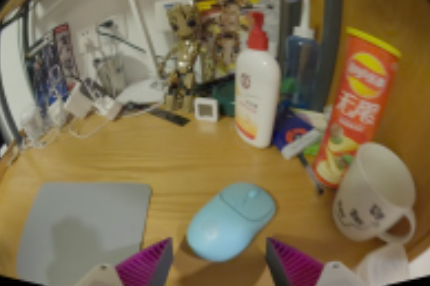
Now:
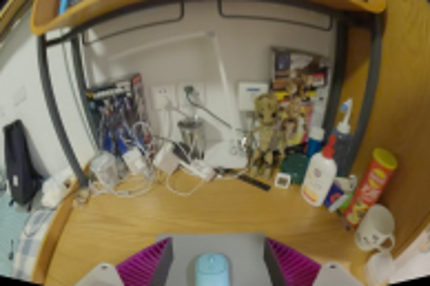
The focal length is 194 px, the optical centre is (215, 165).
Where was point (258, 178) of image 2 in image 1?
[176, 111]
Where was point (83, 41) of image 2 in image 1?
[30, 10]
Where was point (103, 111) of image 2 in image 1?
[35, 67]
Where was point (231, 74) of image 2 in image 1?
out of view
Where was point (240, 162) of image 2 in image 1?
[157, 95]
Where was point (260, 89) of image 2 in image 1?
[181, 3]
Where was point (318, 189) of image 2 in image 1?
[252, 112]
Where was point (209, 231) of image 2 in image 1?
[84, 179]
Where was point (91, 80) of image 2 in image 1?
[34, 43]
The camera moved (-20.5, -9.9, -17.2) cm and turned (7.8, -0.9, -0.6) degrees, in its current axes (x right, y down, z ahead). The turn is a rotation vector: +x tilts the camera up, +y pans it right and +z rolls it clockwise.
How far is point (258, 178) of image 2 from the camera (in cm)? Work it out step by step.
In image 1: (176, 111)
Lens distortion: small
Corrected for the turn = (176, 111) rotated by (-7.8, 0.9, 0.6) degrees = (181, 138)
Shift in x = 181 - 258 = -77 px
Pixels from centre = 181 - 215 = -34 px
Depth = (focal length · move right - pixels from centre · move ahead) / shift = (194 · (-20.5) - (-34) · (-17.2)) / (-77) = (-3977 - 584.8) / (-77) = -4561.8 / (-77) = 59.2 cm
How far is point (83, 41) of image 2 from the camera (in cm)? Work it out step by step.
In image 1: (30, 10)
Lens distortion: too large to triangulate
Depth by eye ≈ 43.1 cm
